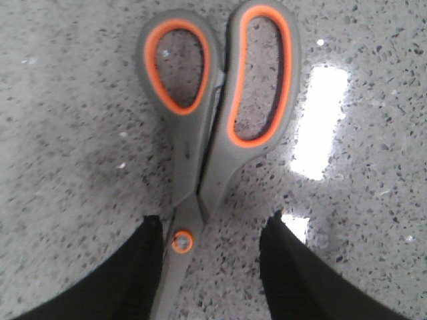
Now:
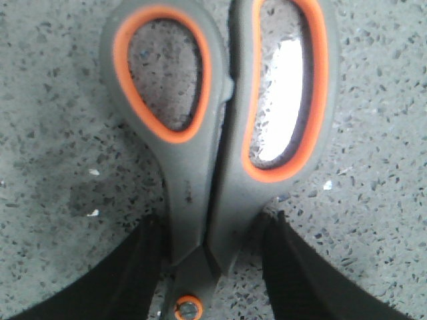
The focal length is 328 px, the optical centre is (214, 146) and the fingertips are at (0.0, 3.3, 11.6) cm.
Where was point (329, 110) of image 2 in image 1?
[291, 96]
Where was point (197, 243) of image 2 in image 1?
[191, 190]
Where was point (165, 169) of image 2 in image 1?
[173, 135]
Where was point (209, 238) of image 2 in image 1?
[200, 188]
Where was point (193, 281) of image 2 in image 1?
[187, 220]
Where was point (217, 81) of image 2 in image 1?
[213, 72]
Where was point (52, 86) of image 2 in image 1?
[102, 72]
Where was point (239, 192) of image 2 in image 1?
[223, 153]
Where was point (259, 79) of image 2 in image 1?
[244, 72]
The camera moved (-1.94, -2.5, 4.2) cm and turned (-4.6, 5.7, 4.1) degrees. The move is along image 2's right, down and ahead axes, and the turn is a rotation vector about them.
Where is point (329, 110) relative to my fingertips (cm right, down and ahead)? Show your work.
Same point in image 1: (291, 96)
Lens distortion: small
Without the rotation = (291, 96) rotated by (4.6, -5.7, -4.1) degrees = (254, 66)
Shift in x = 254 - 329 = -75 px
Pixels from centre = 254 - 214 = 40 px
Depth = (focal length * move right - pixels from centre * move ahead) / shift = (328 * (-1.94) - 40 * 4.2) / (-75) = (-636.32 - 168) / (-75) = -804.32 / (-75) = 10.7 cm
Right of the camera = (x - centre x) * depth / focal length = (329 - 214) * 10.7 / 328 = 3.8 cm
Down from the camera = (y - centre y) * depth / focal length = (110 - 146) * 10.7 / 328 = -1.2 cm
Offset = (right, down, depth) - fingertips = (3.8, -1.2, 10.7) - (0.0, 3.3, 11.6) = (3.8, -4.5, -0.9) cm
Between the fingers? no
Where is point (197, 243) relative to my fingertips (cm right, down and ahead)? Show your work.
Same point in image 1: (191, 190)
Lens distortion: small
Without the rotation = (191, 190) rotated by (4.6, -5.7, -4.1) degrees = (160, 166)
Shift in y = 166 - 243 = -77 px
Pixels from centre = 166 - 146 = 20 px
Depth = (focal length * move down - pixels from centre * move ahead) / shift = (328 * (-2.5) - 20 * 4.2) / (-77) = (-820 - 84) / (-77) = -904 / (-77) = 11.7 cm
Right of the camera = (x - centre x) * depth / focal length = (197 - 214) * 11.7 / 328 = -0.6 cm
Down from the camera = (y - centre y) * depth / focal length = (243 - 146) * 11.7 / 328 = 3.5 cm
Offset = (right, down, depth) - fingertips = (-0.6, 3.5, 11.7) - (0.0, 3.3, 11.6) = (-0.6, 0.2, 0.1) cm
Between the fingers? yes
